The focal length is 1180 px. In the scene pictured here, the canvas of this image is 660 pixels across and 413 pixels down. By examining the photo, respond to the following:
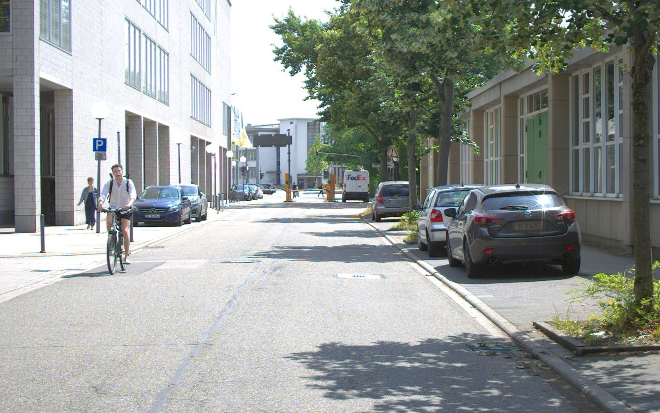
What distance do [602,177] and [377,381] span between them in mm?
19579

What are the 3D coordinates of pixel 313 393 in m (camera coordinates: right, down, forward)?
(-0.11, 1.41, 8.74)

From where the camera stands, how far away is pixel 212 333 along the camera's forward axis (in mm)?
12048

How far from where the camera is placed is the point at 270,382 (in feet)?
29.6

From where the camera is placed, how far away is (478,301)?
15198 mm

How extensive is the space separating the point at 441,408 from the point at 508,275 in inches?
433

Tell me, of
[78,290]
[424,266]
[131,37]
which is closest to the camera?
[78,290]

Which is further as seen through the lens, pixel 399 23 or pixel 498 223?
pixel 399 23

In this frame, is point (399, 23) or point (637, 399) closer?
point (637, 399)

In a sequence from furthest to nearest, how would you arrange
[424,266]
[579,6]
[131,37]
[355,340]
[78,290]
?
[131,37] → [424,266] → [78,290] → [355,340] → [579,6]

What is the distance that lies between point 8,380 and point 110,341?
2.21 m

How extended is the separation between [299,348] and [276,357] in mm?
644

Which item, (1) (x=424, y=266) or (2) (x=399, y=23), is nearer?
(1) (x=424, y=266)

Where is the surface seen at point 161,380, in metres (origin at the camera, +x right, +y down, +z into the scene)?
(-1.29, 1.37, 9.11)

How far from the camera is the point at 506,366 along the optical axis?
10.2 m

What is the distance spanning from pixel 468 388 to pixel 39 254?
58.0 ft

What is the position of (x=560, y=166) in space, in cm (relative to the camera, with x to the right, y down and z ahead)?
(601, -92, 3040)

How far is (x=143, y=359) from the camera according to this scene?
10274mm

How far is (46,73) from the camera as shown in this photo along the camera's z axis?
3581 cm

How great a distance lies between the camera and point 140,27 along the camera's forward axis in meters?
54.0

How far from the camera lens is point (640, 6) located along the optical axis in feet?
36.2

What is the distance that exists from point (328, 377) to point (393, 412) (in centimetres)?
138

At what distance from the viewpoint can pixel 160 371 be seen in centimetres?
956
